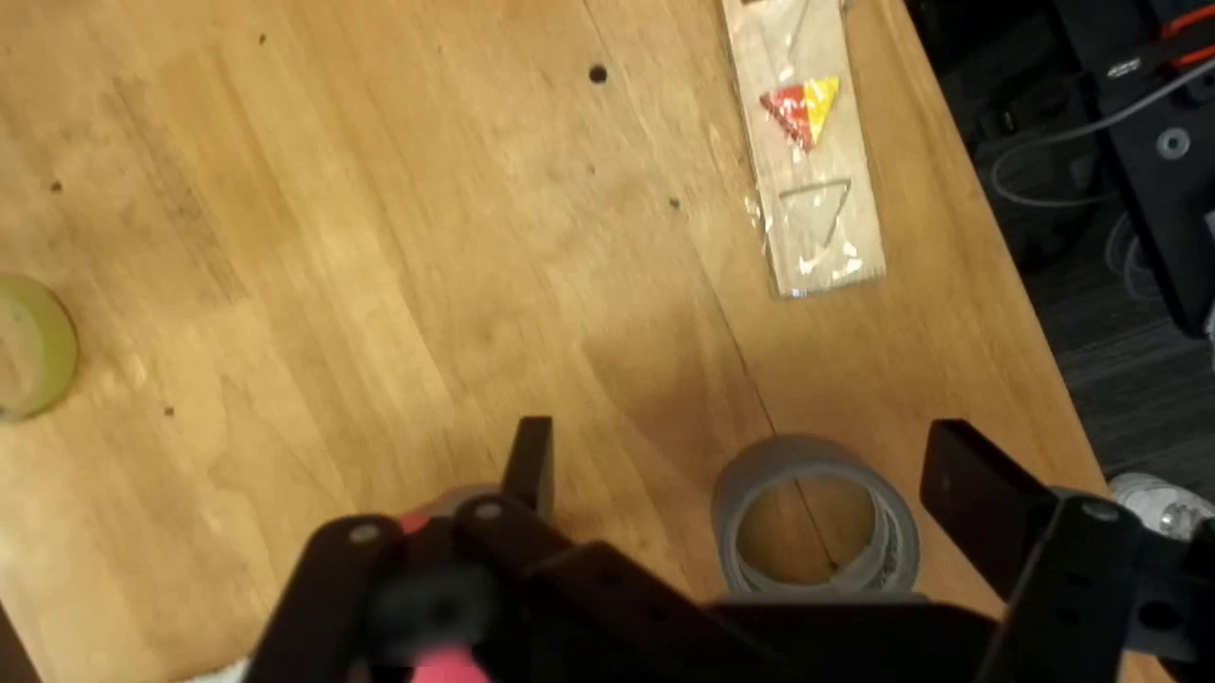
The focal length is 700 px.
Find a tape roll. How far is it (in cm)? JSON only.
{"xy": [40, 349], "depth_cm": 36.6}
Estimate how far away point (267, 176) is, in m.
0.373
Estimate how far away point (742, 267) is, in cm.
35.9
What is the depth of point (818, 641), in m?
0.089
